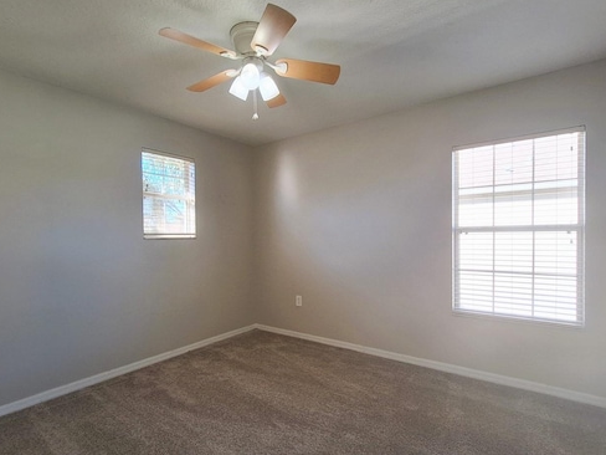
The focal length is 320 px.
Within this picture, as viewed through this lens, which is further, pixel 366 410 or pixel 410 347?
pixel 410 347

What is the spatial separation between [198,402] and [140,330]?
42.7 inches

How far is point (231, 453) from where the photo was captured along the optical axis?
1.84 metres

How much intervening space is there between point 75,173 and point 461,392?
362 cm

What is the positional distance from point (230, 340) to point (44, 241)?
86.3 inches

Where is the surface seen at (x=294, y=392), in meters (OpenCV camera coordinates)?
(-0.07, 1.33, 2.59)

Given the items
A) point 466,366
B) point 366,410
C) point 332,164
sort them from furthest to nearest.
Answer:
point 332,164 > point 466,366 > point 366,410

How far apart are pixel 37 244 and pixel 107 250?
51cm

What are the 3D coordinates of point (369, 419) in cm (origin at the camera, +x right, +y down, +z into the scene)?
(45, 132, 219)

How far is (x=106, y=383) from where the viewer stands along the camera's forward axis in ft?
8.95

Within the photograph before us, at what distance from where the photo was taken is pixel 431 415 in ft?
7.33

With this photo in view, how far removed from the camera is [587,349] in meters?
2.40

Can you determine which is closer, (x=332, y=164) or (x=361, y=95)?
(x=361, y=95)

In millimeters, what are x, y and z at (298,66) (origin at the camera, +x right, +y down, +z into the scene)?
(-26, -896, 1842)

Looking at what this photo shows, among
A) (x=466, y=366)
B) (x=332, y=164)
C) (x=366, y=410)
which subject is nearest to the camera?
(x=366, y=410)

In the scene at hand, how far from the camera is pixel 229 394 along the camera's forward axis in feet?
8.33

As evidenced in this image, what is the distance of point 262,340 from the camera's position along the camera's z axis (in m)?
3.89

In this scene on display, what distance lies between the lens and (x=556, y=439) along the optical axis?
1966mm

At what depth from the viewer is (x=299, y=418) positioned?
2212mm

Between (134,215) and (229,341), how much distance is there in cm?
181

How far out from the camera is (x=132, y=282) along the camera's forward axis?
306 centimetres

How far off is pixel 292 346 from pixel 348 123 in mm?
2570

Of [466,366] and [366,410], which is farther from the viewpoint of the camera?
[466,366]
